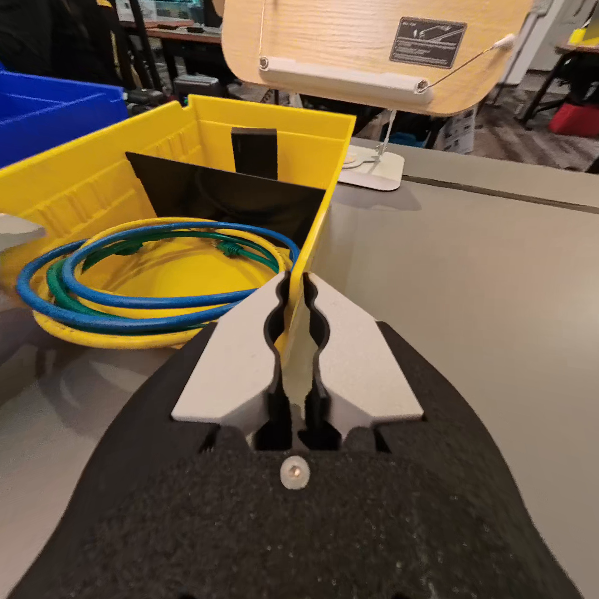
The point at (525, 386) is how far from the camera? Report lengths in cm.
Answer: About 19.5 centimetres.
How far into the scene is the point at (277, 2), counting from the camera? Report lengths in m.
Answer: About 0.305 metres.
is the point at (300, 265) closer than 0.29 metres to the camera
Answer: Yes.
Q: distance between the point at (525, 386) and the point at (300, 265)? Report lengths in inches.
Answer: About 8.0 inches.
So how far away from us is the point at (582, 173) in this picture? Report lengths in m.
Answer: About 0.482 metres.
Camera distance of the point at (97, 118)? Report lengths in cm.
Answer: About 29.6 centimetres.
